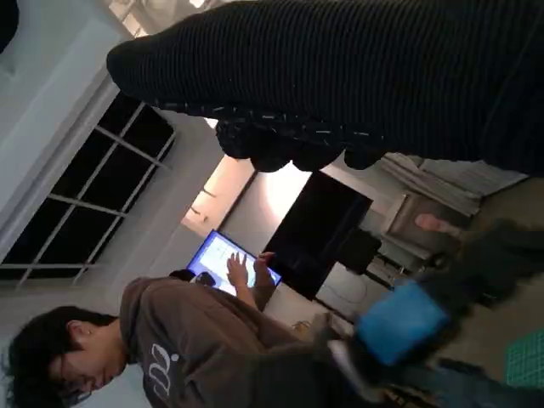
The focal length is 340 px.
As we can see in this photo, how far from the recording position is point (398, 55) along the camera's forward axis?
0.06 meters

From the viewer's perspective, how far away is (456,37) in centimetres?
6.0

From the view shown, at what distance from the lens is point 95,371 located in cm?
76.7

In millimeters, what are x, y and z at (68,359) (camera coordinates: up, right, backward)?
(-347, -450, -755)

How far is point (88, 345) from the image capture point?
0.78 meters

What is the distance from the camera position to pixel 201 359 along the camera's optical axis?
0.60 m

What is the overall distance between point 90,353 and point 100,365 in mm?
36

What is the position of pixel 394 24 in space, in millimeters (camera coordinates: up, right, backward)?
(34, 23, -64)

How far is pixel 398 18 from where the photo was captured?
0.210ft

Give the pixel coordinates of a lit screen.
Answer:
(223, 259)

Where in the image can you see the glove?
(357, 76)

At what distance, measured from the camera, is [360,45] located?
6.6cm

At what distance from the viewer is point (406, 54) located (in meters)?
0.06

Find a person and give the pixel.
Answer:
[170,348]
